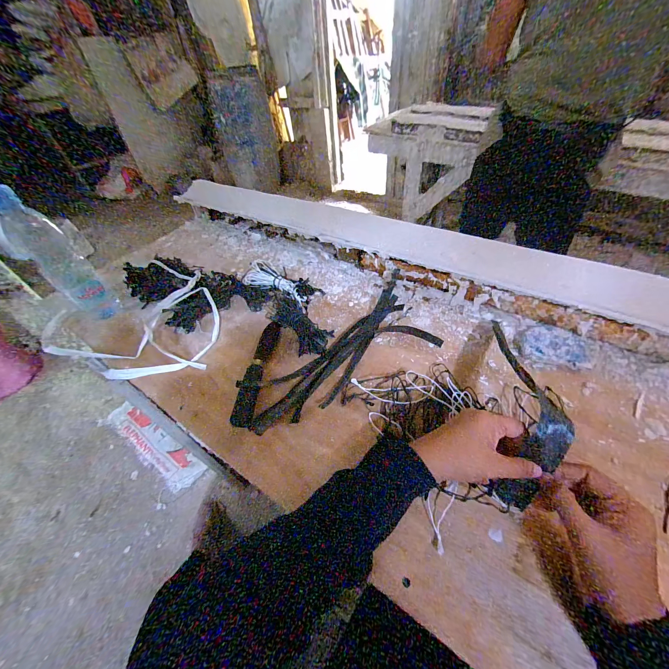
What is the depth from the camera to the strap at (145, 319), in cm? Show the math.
Opposite edges: (42, 333), (218, 310)
Real size across the line of sight ≈ 32.9 cm
Size in pixels = √((218 − 42)² + (333 − 310)²) = 177 px
Focal length ≈ 280 px
Distance from the camera = focal length × real size / size in pixels = 280 × 32.9 / 177 = 52.0 cm
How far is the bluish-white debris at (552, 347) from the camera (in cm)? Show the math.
Opposite edges: (513, 340), (590, 352)
Real size across the line of sight ≈ 12.3 cm
Size in pixels = √((590 − 513)² + (352 − 340)²) = 78 px
Distance from the camera = focal length × real size / size in pixels = 280 × 12.3 / 78 = 44.2 cm
